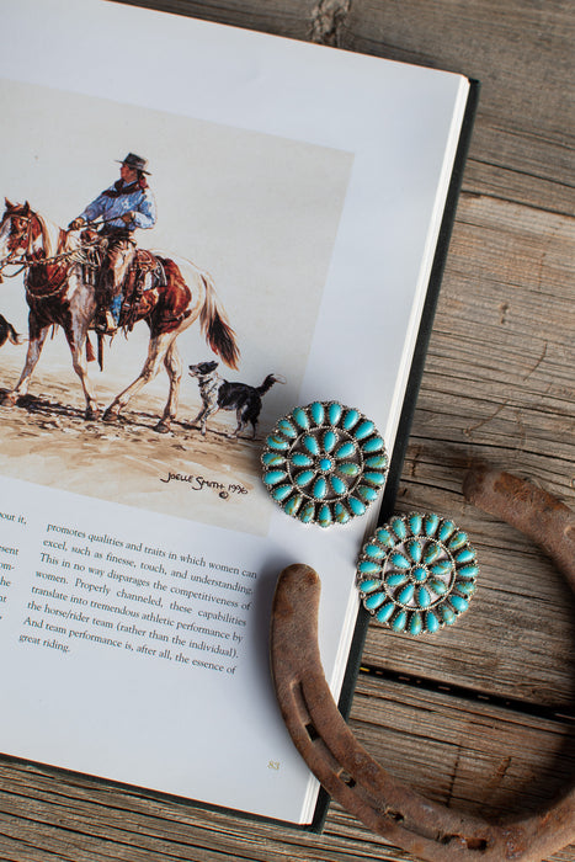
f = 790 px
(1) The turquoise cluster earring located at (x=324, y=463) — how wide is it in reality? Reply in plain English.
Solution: A gripper closing on the turquoise cluster earring located at (x=324, y=463) needs an opening of about 0.041 m.
